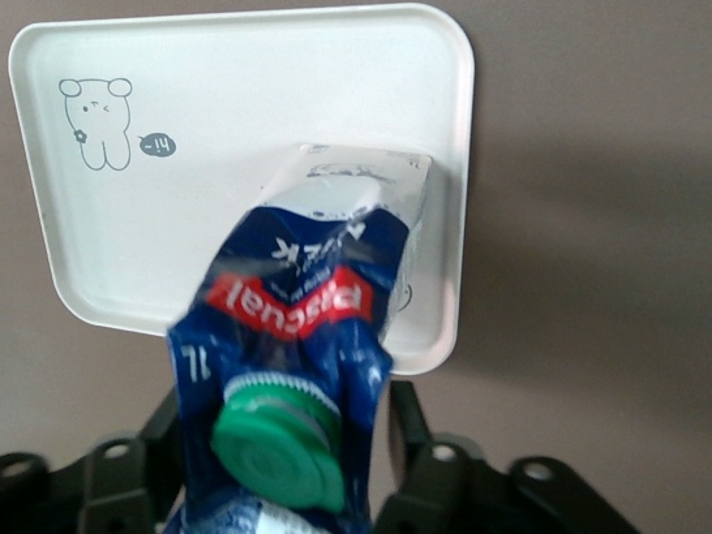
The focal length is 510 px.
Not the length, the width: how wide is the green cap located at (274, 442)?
About 28 millimeters.
